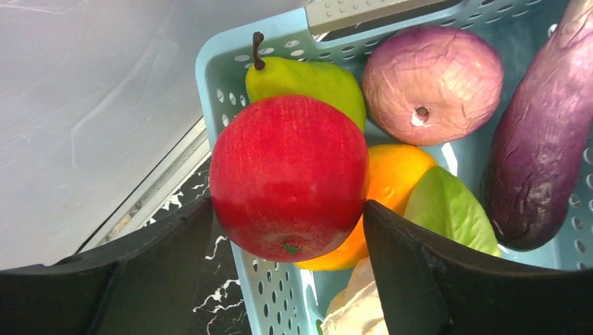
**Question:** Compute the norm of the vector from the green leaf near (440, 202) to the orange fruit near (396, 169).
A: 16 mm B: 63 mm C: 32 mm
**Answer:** C

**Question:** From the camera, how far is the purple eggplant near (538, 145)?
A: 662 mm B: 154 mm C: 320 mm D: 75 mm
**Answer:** B

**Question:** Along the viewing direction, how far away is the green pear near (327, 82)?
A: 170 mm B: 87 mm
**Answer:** A

